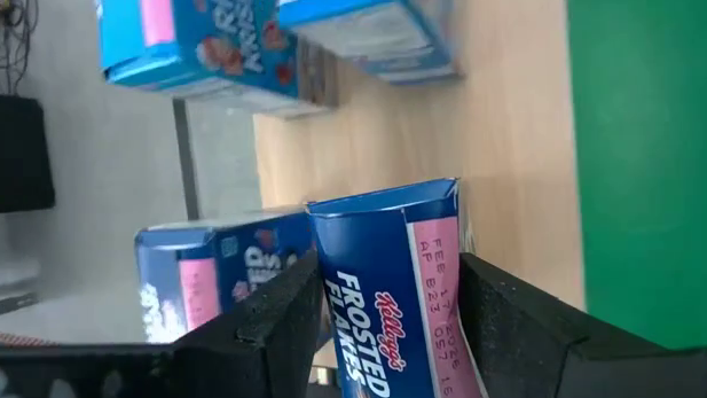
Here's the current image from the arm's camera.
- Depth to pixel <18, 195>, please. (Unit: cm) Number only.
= 181.7
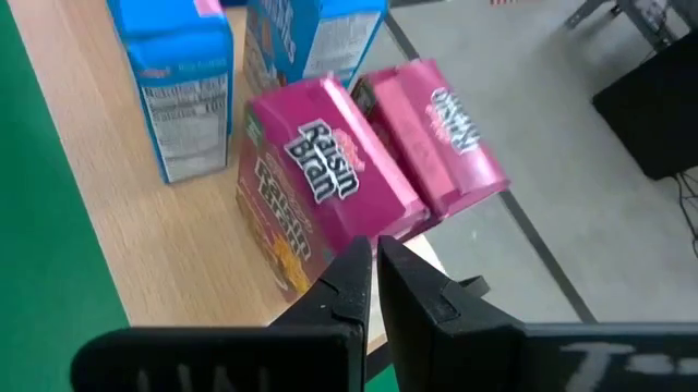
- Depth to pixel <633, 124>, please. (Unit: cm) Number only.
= 187.9
